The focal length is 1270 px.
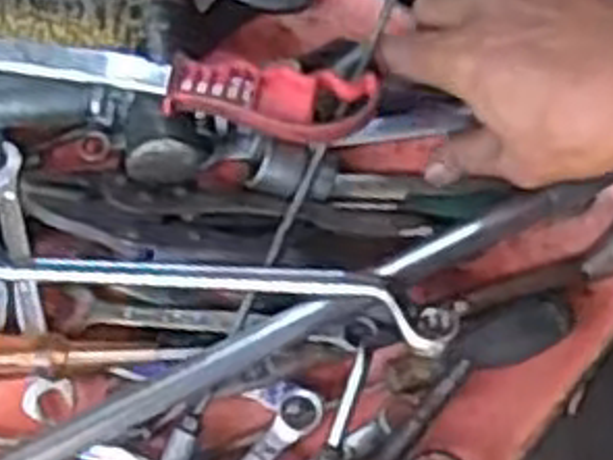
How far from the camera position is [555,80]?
0.53 meters

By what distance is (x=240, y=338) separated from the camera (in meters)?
0.56

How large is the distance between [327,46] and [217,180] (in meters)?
0.09

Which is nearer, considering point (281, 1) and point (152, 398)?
point (152, 398)

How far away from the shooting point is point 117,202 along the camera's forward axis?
0.59m

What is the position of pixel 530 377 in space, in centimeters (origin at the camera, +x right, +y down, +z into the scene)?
(10.2, 6.8, 59.8)

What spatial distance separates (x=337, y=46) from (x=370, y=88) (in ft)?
0.20

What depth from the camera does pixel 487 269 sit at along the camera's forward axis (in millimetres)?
635

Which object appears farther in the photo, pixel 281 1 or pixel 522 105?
pixel 281 1

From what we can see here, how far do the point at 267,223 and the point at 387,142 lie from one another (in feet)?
0.26

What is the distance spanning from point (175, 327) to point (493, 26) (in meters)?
0.20

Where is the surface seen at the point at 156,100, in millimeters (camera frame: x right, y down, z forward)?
(-70, -60, 594)

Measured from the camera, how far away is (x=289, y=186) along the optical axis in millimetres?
606

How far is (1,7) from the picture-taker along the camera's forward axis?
599 mm

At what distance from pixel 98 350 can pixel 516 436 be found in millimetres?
193

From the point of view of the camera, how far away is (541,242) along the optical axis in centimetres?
63.1

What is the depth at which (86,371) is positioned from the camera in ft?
1.93

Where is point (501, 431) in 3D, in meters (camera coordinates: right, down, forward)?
(0.088, 0.092, 0.592)

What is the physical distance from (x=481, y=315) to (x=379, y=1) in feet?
0.56

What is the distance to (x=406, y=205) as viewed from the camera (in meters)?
0.63
